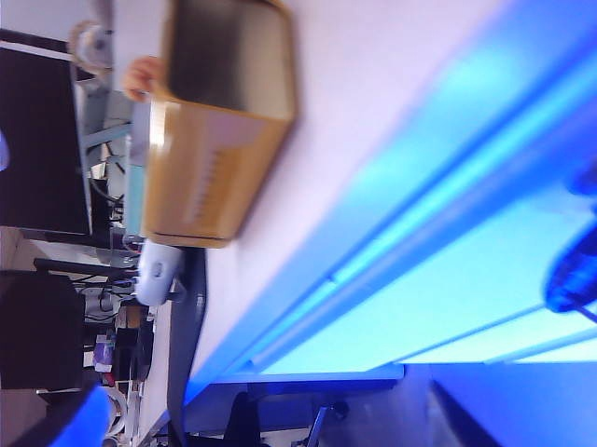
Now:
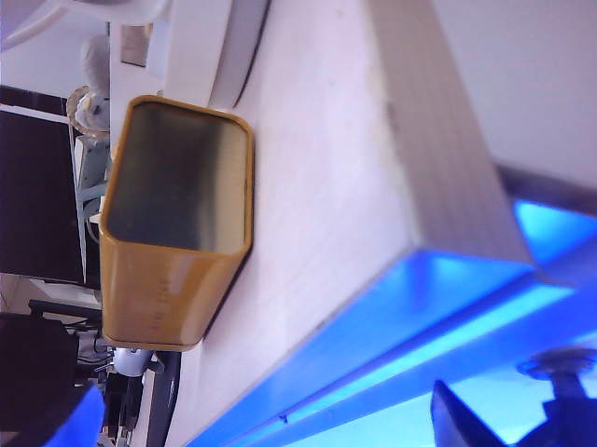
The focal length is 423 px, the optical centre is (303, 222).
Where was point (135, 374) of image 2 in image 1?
[156, 304]
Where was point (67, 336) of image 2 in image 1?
[74, 293]
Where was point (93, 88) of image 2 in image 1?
[96, 19]
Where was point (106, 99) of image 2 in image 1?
[109, 32]
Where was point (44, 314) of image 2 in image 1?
[49, 271]
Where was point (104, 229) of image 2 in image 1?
[162, 89]
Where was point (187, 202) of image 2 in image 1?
[234, 72]
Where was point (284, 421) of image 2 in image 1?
[333, 281]
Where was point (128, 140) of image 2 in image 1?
[172, 14]
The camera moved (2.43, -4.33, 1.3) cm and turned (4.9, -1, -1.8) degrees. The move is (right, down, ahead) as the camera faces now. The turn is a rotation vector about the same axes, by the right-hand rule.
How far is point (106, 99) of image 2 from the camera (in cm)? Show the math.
Same point in image 1: (109, 32)
Lens distortion: small
With the camera's turn undone = (109, 32) rotated by (-4.9, 1, 1.8) degrees = (129, 70)
Parallax in y = 70 − 99 = -29 px
Pixels from centre = 70 − 222 = -152 px
Depth = (focal length × move down − pixels from centre × move ahead) / parallax = (423 × (-4.33) − (-152) × 1.3) / (-29) = (-1831.59 − (-197.6)) / (-29) = -1633.99 / (-29) = 56.3 cm
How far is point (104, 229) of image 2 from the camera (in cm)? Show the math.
Same point in image 1: (162, 89)
Lens distortion: small
With the camera's turn undone = (162, 89) rotated by (-4.9, 1, 1.8) degrees = (177, 124)
Parallax in y = 124 − 229 = -105 px
Pixels from centre = 124 − 222 = -98 px
Depth = (focal length × move down − pixels from centre × move ahead) / parallax = (423 × (-4.33) − (-98) × 1.3) / (-105) = (-1831.59 − (-127.4)) / (-105) = -1704.19 / (-105) = 16.2 cm
